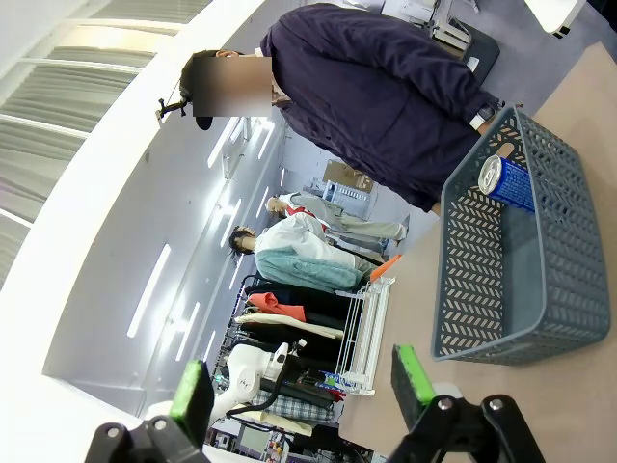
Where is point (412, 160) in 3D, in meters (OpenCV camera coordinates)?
(0.242, -0.183, 0.783)

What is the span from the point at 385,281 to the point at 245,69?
82.0 centimetres

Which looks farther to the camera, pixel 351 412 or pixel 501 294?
pixel 351 412

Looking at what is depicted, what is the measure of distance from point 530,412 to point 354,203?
4.668 m

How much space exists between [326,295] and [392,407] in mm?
1287

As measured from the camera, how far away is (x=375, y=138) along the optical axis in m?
0.785

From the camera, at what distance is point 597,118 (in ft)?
1.159

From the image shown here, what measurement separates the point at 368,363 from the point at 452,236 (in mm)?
644

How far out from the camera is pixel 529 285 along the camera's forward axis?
443mm

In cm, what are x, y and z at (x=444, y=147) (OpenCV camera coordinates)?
(31.4, -21.1, 74.8)

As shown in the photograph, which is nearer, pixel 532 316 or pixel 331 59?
pixel 532 316

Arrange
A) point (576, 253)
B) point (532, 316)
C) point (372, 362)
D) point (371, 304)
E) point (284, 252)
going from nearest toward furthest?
point (576, 253) < point (532, 316) < point (372, 362) < point (371, 304) < point (284, 252)

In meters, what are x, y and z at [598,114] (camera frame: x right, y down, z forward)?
(0.412, -0.177, 0.351)

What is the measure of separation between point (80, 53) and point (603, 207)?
3.899 metres

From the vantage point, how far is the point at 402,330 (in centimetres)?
90.9

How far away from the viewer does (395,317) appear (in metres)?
0.995

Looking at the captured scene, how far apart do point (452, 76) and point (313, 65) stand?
314 mm

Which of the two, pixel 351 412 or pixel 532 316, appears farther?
pixel 351 412

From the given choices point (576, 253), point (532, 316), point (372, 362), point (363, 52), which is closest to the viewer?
point (576, 253)

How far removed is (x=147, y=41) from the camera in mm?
2766

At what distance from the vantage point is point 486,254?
0.531m

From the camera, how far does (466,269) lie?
1.675 ft

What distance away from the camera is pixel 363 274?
7.125 ft
